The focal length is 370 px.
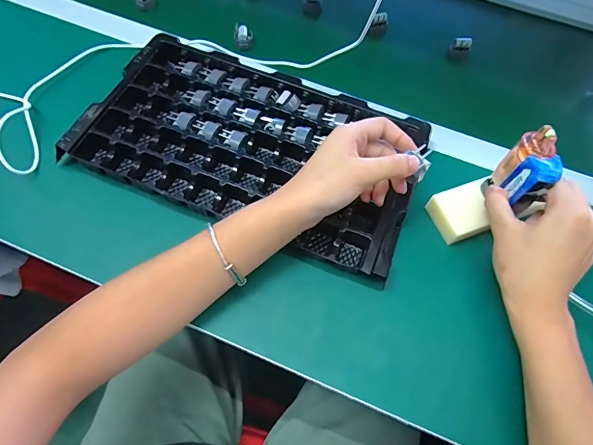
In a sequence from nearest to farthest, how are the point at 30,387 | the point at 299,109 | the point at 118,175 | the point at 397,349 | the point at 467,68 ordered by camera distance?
the point at 30,387 → the point at 397,349 → the point at 118,175 → the point at 299,109 → the point at 467,68

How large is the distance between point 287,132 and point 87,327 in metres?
0.28

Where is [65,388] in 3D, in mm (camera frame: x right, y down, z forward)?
(-172, 124, 279)

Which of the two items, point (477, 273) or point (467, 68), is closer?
point (477, 273)

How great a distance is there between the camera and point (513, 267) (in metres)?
0.32

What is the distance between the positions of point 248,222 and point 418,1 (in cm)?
45.7

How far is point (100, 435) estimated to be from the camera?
44.2cm

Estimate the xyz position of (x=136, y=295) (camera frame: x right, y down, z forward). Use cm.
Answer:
(-12.6, 5.7, 29.4)

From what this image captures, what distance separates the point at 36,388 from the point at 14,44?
1.652 ft

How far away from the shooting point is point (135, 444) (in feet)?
1.40

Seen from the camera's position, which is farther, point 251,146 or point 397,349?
point 251,146

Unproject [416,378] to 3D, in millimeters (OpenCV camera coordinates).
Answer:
(111, 144, 345)

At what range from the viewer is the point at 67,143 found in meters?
0.39

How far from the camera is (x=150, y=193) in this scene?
15.79 inches

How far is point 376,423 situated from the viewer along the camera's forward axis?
0.47m

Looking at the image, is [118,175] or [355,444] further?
[355,444]

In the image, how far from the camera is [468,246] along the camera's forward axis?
1.297 feet

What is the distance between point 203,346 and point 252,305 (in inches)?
8.07

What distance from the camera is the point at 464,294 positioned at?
1.221 feet

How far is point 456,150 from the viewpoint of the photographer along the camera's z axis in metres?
0.46

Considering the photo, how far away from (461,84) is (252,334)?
517mm

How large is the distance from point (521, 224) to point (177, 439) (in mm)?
438

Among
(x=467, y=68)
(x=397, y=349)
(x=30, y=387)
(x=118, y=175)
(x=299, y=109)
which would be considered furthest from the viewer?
(x=467, y=68)
